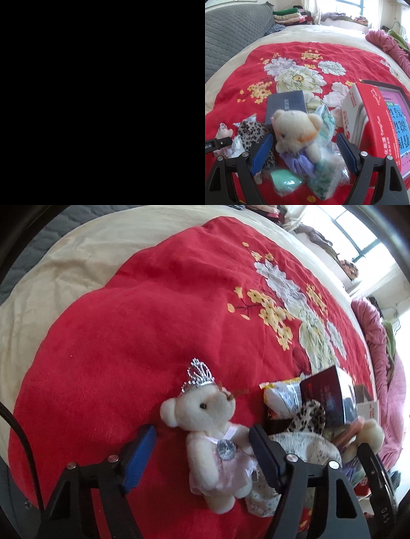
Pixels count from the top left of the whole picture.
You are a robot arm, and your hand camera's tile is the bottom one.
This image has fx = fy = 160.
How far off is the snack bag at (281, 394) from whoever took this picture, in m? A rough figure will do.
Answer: 0.13 meters
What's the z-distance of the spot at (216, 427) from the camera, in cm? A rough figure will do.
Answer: 10 centimeters
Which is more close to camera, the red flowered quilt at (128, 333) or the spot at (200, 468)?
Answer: the spot at (200, 468)
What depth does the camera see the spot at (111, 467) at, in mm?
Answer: 61 millimeters
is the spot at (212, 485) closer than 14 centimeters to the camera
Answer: yep
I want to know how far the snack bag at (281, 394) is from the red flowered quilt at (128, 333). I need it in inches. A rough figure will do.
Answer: 6 inches
